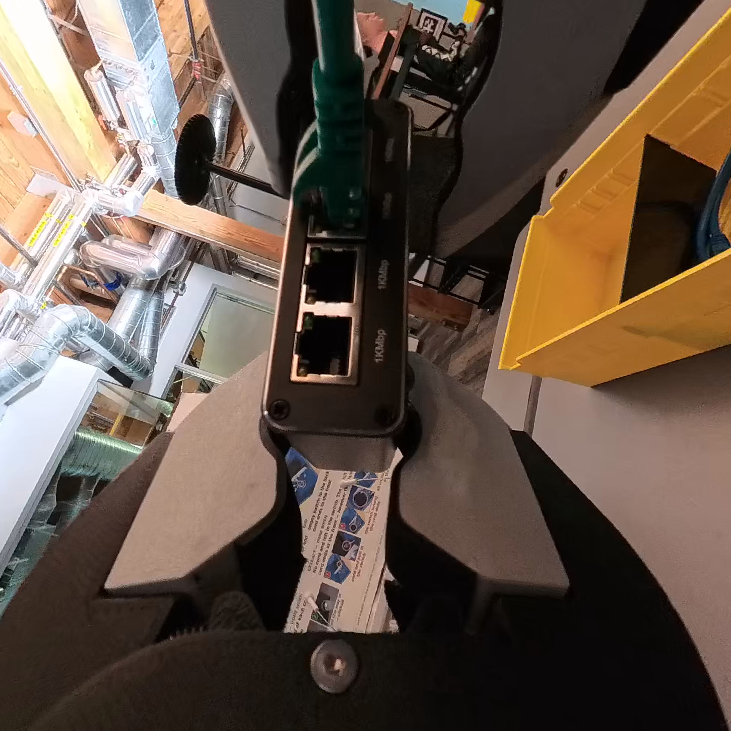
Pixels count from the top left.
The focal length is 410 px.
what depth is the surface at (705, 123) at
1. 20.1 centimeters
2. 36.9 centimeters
2
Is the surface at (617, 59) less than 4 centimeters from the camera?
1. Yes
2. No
2
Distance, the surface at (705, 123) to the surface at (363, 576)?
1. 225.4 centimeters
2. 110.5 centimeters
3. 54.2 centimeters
3
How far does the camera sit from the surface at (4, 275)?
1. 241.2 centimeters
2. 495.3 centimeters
1
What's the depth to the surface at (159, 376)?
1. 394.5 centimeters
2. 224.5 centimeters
1
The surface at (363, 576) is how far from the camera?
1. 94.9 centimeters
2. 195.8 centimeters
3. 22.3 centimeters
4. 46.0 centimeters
4
